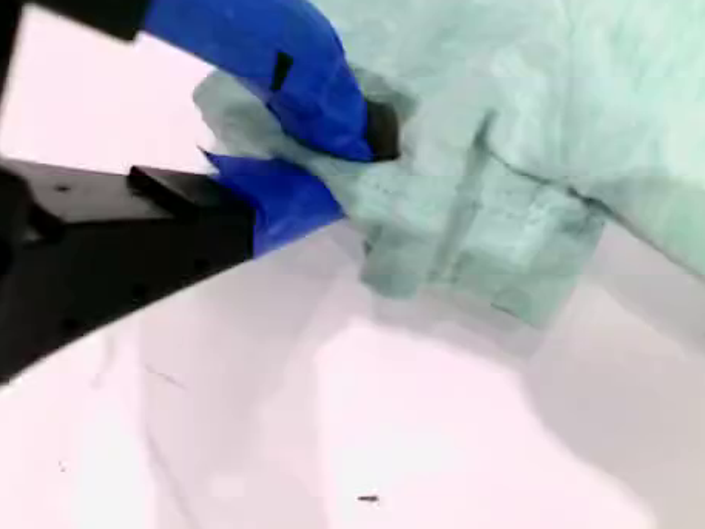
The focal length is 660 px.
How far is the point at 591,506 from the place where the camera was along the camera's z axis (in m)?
0.09

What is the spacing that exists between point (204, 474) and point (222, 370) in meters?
0.03

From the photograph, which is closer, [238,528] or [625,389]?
[625,389]

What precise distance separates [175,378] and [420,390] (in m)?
0.07

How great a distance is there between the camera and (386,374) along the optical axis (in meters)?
0.12

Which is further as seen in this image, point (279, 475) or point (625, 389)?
point (279, 475)

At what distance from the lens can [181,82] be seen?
144 millimetres

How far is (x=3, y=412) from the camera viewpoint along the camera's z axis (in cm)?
21.1

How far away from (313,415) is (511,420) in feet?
0.14

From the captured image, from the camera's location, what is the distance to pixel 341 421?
12.4 cm

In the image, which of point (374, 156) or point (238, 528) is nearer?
point (374, 156)

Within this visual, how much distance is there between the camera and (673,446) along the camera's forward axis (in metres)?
0.09

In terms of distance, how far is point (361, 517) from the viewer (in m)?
0.12

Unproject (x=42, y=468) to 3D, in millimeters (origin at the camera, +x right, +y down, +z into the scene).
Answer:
(-81, 59, 199)

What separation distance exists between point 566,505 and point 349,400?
0.04 meters

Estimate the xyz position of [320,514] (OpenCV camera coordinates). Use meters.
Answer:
(-0.005, 0.050, 0.130)

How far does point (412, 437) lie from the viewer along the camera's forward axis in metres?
0.11

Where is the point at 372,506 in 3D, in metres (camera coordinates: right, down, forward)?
(0.004, 0.046, 0.121)

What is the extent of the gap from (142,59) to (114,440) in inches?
3.90

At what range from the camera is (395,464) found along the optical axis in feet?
0.38
